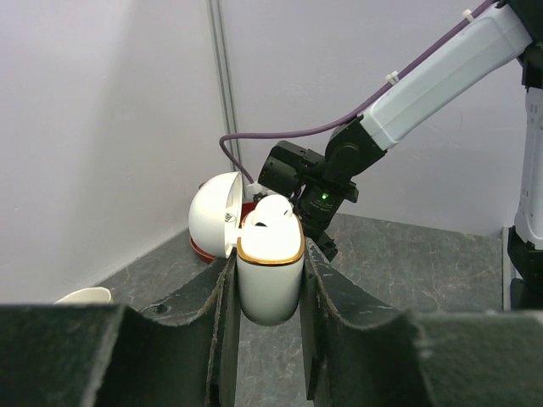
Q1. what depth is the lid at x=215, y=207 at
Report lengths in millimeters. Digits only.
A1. 121

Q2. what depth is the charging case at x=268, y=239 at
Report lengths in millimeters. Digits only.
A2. 113

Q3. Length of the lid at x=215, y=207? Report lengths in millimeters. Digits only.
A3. 31

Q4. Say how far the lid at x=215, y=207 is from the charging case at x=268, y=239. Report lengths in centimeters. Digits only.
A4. 2.4

